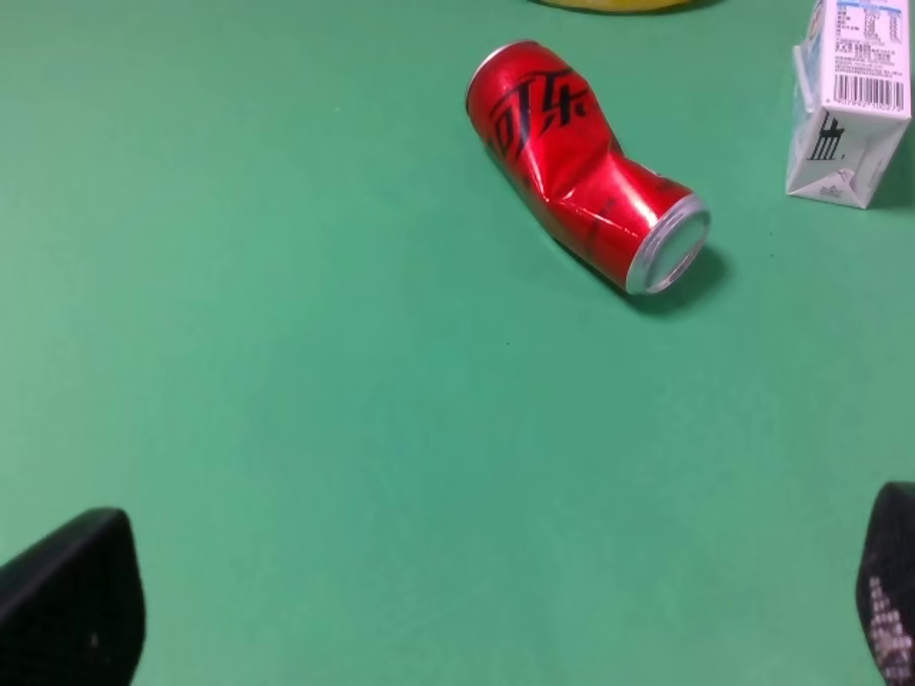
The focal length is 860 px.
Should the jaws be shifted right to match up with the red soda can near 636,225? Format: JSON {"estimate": true}
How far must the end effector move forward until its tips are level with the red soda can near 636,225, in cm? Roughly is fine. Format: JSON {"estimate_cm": 27}
